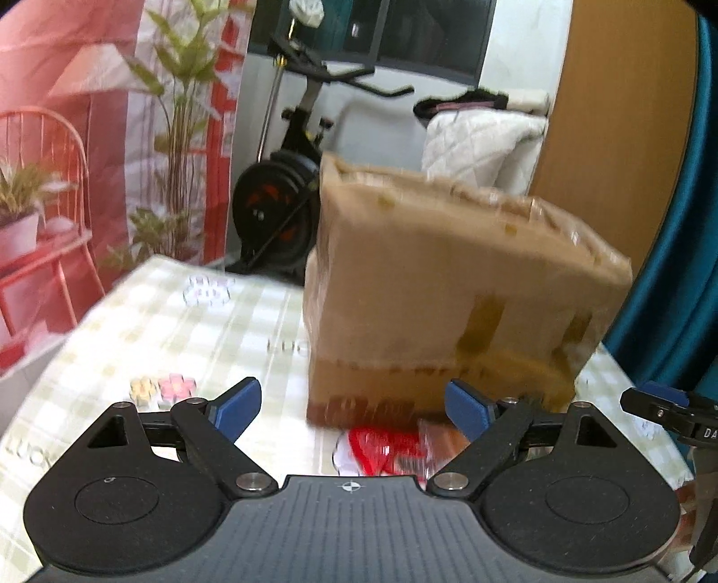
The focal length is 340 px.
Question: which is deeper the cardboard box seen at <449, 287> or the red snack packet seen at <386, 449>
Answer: The red snack packet.

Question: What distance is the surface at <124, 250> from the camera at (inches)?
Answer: 30.0 in.

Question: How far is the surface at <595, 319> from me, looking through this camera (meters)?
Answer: 0.263 m.

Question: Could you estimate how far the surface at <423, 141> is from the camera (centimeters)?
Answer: 120.8 cm.

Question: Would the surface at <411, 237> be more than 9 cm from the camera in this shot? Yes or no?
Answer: Yes.

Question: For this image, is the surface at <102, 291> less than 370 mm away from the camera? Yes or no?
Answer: No.

